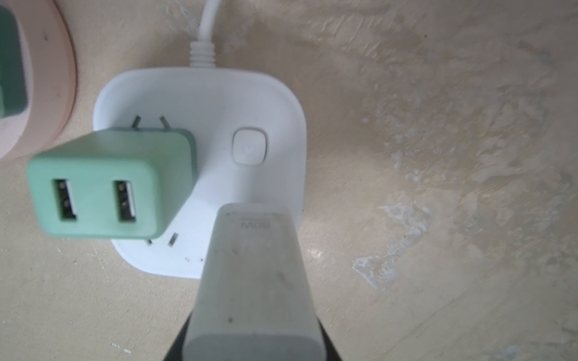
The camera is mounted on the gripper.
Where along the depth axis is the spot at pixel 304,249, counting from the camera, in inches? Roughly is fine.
~7 in
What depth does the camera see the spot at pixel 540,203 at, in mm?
~174 mm
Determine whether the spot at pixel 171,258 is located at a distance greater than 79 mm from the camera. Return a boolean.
True
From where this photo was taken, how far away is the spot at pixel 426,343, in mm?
~203 mm
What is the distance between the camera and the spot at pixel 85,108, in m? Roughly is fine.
~0.13 m
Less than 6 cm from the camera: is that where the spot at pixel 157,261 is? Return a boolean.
False
